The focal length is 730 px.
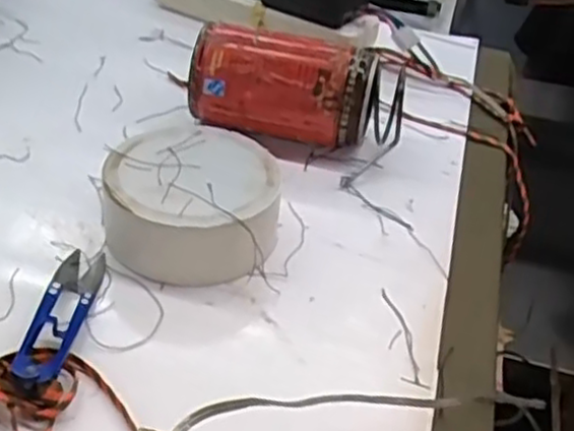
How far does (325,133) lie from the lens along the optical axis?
459 millimetres

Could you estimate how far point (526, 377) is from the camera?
39.76 inches

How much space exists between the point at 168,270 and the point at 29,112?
193 mm

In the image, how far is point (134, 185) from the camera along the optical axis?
0.362 m

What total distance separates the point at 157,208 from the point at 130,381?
0.276ft

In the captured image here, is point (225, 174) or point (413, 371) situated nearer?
point (413, 371)

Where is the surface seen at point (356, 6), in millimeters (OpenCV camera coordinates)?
(54, -164, 579)

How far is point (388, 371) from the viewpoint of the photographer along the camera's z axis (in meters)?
0.330

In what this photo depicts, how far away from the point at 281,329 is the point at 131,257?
88 millimetres

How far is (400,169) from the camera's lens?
18.63 inches

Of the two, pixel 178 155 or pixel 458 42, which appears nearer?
pixel 178 155

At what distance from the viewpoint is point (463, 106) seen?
0.551 m

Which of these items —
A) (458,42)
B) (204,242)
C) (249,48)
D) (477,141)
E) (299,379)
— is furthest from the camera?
(458,42)

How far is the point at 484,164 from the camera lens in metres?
0.496

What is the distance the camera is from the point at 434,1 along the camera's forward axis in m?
0.810

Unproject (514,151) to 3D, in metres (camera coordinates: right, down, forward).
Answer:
(0.165, -0.046, 0.536)

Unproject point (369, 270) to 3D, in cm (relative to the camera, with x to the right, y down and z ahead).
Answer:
(4.3, 2.9, 38.5)

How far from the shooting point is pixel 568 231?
1275 millimetres

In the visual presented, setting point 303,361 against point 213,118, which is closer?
point 303,361

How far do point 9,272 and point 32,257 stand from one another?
15 millimetres

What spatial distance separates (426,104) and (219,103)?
173mm

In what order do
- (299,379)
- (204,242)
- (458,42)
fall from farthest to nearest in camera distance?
(458,42) → (204,242) → (299,379)

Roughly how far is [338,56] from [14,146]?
0.208 metres
